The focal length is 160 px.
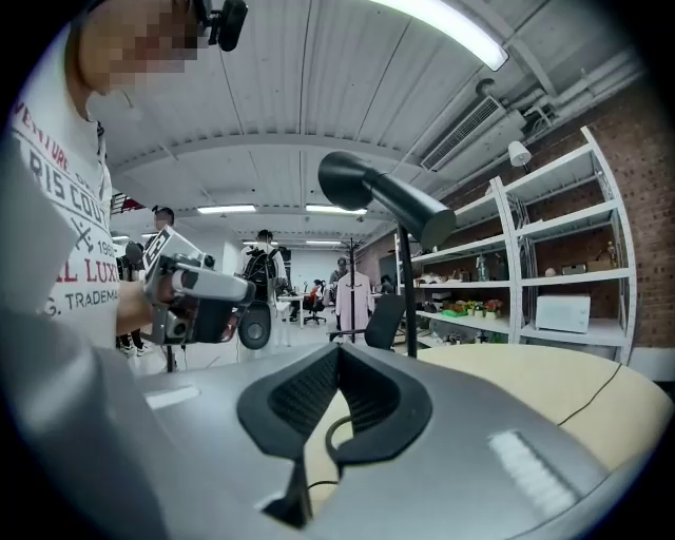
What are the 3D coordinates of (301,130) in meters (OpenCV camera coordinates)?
(-0.475, -1.614, 1.497)

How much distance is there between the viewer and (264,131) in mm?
1433

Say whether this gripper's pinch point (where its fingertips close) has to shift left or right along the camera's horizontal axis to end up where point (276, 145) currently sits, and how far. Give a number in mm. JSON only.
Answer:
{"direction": "left", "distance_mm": 732}

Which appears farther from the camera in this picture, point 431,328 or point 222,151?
point 431,328

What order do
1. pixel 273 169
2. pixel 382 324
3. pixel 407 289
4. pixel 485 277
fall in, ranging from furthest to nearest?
pixel 273 169 > pixel 485 277 > pixel 382 324 > pixel 407 289

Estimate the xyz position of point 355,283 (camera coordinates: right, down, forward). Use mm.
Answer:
(203, 222, 2229)

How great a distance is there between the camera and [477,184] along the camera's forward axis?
5.571 ft

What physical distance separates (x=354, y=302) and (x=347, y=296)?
13.4 centimetres

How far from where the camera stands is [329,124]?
1472mm

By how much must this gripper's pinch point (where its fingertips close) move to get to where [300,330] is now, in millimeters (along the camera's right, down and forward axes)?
(-946, 1400, 3347)

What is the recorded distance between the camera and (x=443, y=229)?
0.140 metres

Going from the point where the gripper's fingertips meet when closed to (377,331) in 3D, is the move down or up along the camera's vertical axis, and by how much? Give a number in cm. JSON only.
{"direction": "down", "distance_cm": 43.3}

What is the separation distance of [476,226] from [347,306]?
2157 millimetres

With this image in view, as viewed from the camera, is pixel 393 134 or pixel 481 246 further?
pixel 393 134

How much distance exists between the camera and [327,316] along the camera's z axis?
469.7cm

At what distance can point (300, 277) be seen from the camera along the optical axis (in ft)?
15.904

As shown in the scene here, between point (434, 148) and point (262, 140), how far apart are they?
2.188 meters

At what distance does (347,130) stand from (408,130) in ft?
2.429

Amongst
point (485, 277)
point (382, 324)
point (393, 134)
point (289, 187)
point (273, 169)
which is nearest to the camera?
point (382, 324)

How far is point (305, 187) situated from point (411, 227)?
306.2 cm

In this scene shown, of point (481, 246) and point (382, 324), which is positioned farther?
point (481, 246)

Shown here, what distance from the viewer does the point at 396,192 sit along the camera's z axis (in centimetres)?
16.7

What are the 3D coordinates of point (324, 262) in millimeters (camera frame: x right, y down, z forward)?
(-547, -172, 5022)

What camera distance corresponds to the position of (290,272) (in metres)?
4.808

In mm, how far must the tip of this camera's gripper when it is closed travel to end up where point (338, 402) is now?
450

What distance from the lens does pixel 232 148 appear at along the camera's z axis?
1392mm

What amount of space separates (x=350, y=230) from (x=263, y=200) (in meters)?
2.745
